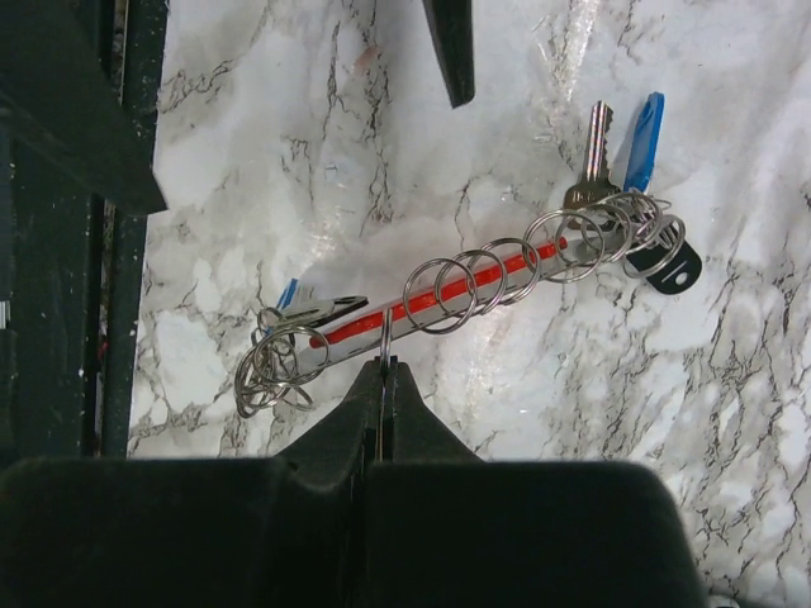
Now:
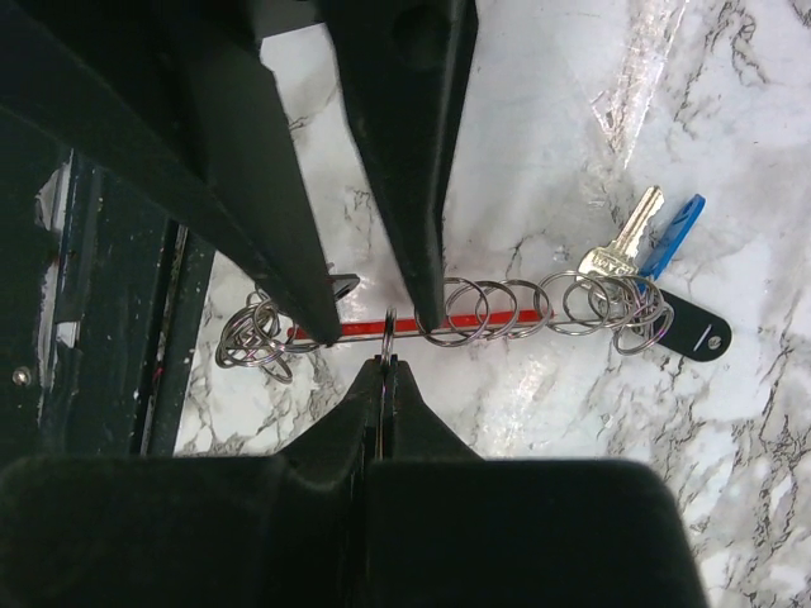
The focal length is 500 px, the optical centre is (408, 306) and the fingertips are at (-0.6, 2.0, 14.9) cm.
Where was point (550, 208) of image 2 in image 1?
[496, 146]
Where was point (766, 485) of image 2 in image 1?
[715, 409]
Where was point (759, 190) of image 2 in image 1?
[704, 116]
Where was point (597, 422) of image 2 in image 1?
[554, 362]
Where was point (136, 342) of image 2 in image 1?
[74, 318]
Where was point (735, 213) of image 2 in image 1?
[681, 141]
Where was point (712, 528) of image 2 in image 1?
[667, 454]
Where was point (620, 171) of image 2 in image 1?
[565, 103]
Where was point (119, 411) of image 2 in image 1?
[66, 390]
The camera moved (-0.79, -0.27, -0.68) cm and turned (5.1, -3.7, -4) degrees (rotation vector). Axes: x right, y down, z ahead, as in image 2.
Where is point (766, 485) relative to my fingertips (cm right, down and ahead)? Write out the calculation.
Match in image 1: (715, 409)
Lens distortion: small
With the camera's turn undone = (715, 409) rotated by (-5.1, 3.7, 4) degrees = (760, 486)
Disparity in x = 760 - 766 = -6 px, too small to triangulate
Depth ~ 22.7 cm
Right of the camera ~ 16.5 cm
Down from the camera ~ 8.3 cm
From the fingertips = (right, down, depth) - fingertips = (16.5, 8.3, 22.7) - (-0.6, 2.0, 14.9) = (17.1, 6.3, 7.8) cm
Between the fingers? no
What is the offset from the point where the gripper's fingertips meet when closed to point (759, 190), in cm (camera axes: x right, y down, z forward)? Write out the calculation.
Match in image 1: (704, 116)
Lens distortion: small
With the camera's turn undone = (704, 116) rotated by (-5.1, 3.7, 4) degrees = (752, 181)
Disparity in y = 181 - 190 = -9 px, too small to triangulate
Depth ~ 20.5 cm
Right of the camera ~ 14.6 cm
Down from the camera ~ -4.8 cm
From the fingertips = (right, down, depth) - fingertips = (14.6, -4.8, 20.5) - (-0.6, 2.0, 14.9) = (15.2, -6.8, 5.6) cm
Between the fingers? no
